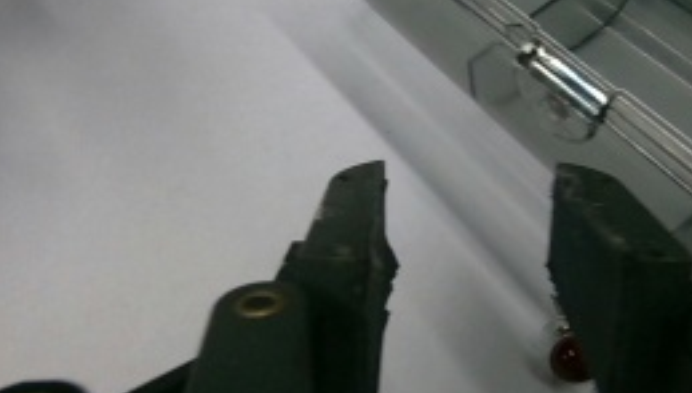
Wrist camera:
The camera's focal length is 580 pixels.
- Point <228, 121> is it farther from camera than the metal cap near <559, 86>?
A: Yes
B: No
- A
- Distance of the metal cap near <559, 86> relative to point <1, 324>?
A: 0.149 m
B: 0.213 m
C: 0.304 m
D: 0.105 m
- A
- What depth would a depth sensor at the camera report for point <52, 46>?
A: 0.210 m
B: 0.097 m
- A
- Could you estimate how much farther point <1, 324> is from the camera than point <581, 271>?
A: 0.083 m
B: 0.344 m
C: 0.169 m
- A
